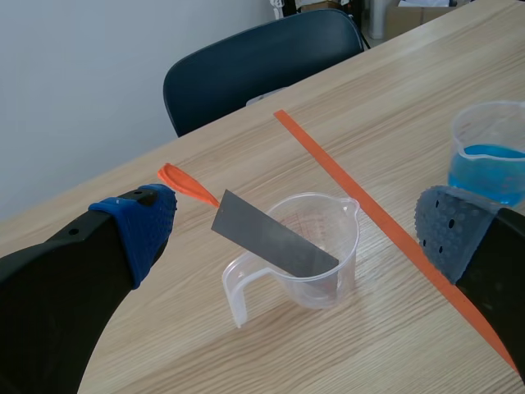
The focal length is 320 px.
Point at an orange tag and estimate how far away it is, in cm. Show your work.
Pixel: (174, 176)
Edges: (160, 168), (219, 207)
Span in pixels = √((219 − 160)² + (207 − 168)²) = 71 px
Real span ≈ 5.8 cm
Distance from the camera = focal length × real span / span in pixels = 320 × 5.8 / 71 = 26.1 cm
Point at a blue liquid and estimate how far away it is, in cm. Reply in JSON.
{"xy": [493, 178], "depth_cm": 30.9}
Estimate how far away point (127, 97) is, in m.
1.097
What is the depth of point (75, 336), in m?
0.075
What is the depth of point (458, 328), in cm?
28.1
